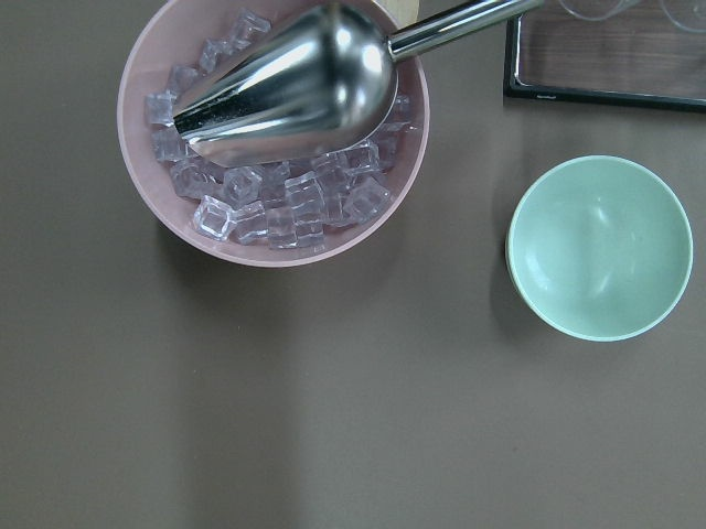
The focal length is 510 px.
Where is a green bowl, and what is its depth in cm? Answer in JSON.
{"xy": [599, 248], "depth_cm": 41.4}
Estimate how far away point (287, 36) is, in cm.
31.1
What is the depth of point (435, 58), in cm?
42.8
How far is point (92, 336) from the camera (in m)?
0.41
